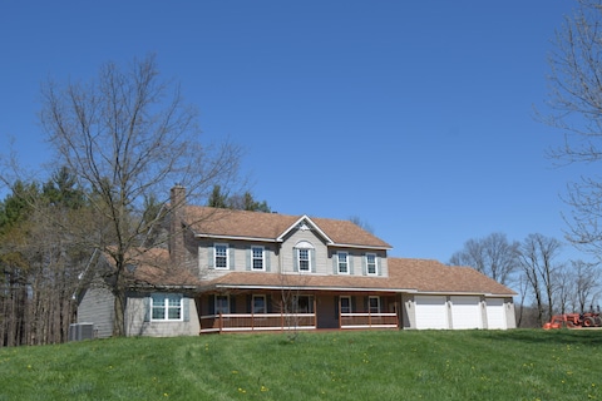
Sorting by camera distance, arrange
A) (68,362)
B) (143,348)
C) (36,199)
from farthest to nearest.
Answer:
(36,199) → (143,348) → (68,362)

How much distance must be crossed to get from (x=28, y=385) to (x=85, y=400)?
6.63ft

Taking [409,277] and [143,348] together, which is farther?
[409,277]

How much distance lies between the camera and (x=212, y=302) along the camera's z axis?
33.3m

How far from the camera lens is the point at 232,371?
13.4 meters

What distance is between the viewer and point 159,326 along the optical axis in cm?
3090

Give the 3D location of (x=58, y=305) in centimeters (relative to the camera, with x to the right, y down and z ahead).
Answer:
(-1726, 746, 4522)

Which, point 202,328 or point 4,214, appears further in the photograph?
point 4,214

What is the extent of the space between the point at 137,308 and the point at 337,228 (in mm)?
14350

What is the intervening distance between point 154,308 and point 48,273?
19.8 metres

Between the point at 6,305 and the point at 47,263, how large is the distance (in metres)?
4.76

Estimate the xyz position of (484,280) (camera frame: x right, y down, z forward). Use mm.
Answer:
(12837, 5579, 44941)

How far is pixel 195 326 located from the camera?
1259 inches

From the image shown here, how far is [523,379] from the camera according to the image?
12.9m

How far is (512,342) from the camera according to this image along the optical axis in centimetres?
2106

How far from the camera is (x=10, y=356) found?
16126 millimetres

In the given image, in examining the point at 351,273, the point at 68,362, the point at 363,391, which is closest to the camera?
the point at 363,391

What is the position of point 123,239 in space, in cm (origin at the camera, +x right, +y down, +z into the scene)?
(-740, 165, 2660)

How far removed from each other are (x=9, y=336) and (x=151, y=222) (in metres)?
25.7

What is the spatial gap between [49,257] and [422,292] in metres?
26.0

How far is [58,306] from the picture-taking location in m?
45.3

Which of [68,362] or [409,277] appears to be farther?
[409,277]

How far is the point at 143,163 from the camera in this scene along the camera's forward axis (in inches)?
1047
